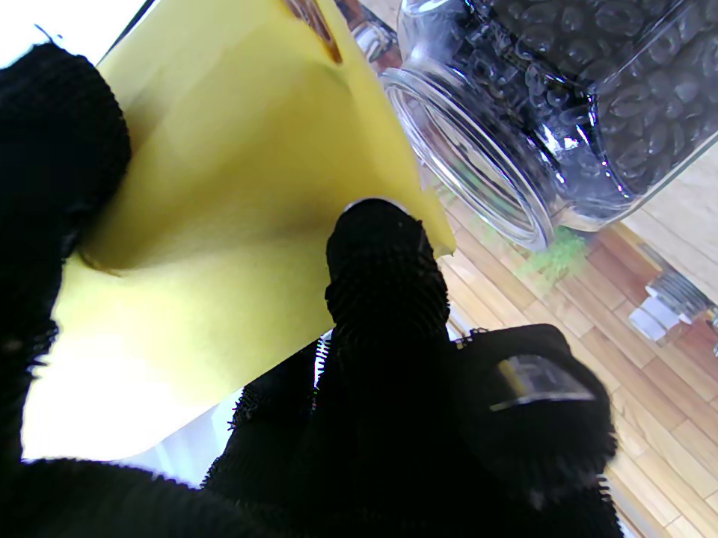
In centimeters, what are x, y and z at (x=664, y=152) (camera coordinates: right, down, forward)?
(9.3, -3.5, 12.7)

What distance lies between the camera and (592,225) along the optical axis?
155 mm

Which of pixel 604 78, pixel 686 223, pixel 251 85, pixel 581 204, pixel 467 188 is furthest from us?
pixel 686 223

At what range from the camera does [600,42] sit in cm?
11.2

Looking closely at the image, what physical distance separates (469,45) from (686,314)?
549 mm

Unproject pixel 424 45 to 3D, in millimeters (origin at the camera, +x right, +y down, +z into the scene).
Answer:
(23, -78, 146)

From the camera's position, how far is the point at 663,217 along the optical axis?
0.370 meters

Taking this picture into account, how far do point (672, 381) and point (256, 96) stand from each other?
0.604 m

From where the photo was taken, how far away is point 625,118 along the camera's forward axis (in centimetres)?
11.8

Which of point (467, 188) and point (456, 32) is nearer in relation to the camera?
point (456, 32)

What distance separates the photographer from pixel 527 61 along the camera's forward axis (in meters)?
0.120

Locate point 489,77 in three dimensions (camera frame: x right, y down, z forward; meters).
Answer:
(0.040, -0.059, 0.129)

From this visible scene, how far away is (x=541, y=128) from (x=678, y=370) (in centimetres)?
53.1

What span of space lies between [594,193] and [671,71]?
3.7 centimetres

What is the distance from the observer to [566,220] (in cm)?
15.5

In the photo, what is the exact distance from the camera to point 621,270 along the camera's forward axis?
543 millimetres

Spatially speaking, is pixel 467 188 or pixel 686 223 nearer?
pixel 467 188

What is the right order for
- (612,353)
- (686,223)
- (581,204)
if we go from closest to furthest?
1. (581,204)
2. (686,223)
3. (612,353)

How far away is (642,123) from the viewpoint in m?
0.120

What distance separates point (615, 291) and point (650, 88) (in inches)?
19.71

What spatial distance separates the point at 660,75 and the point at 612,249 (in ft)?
1.661

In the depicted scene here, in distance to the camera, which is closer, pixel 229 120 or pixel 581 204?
pixel 229 120

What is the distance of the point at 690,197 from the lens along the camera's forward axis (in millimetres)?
317
